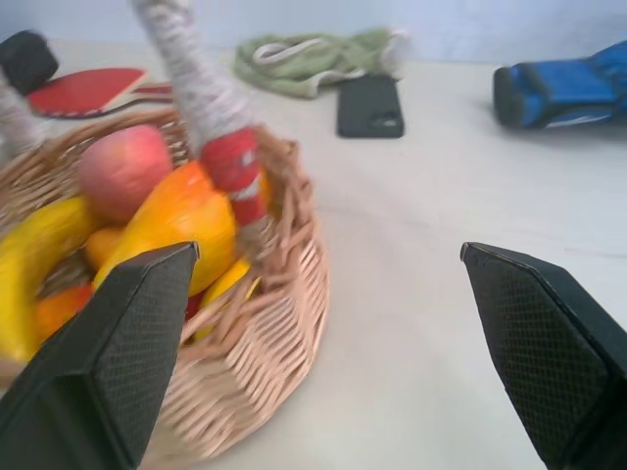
how far behind point (x=326, y=415), depth-wise, is point (x=75, y=197)? [millimeters] A rough figure will do.
Point (x=75, y=197) sits 62 millimeters further back.

dist point (x=40, y=360) to point (x=483, y=231)? [millimeters] A rough figure will do.
About 300 millimeters, straight-line.

If I drew a straight line from point (x=181, y=412) to point (x=75, y=197), how long would it be? [millimeters] A rough figure will do.
Looks like 187 millimeters.

